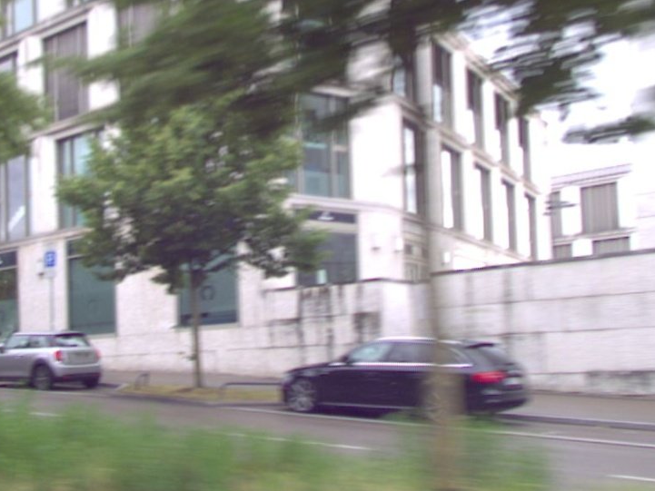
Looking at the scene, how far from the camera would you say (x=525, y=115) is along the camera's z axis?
7.40 metres

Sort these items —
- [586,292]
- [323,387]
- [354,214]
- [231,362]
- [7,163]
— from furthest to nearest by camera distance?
[354,214], [231,362], [586,292], [323,387], [7,163]

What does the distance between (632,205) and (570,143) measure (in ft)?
211

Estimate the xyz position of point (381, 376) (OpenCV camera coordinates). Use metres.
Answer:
(0.91, 2.20, 15.78)

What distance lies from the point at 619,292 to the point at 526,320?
2200mm

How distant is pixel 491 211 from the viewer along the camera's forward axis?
4293cm

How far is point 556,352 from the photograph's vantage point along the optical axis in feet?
71.1

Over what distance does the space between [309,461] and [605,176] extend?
65150mm

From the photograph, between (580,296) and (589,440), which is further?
(580,296)

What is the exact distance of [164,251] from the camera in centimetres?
2008

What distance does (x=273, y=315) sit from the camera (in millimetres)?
26500

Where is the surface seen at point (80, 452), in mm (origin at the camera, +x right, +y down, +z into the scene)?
(-2235, 1815, 7892)

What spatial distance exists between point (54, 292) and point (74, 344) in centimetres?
1181

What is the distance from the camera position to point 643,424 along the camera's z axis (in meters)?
15.1

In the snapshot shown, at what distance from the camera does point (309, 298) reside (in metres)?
25.7

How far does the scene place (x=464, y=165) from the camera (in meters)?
39.2

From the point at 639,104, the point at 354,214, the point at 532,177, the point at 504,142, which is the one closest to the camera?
the point at 639,104

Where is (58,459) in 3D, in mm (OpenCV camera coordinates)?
(-2388, 1840, 7719)

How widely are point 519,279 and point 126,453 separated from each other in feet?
53.9

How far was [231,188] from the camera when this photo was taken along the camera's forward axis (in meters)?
17.9

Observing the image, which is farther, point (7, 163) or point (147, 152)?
point (147, 152)

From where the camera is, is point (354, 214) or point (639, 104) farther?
point (354, 214)

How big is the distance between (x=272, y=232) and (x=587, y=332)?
307 inches
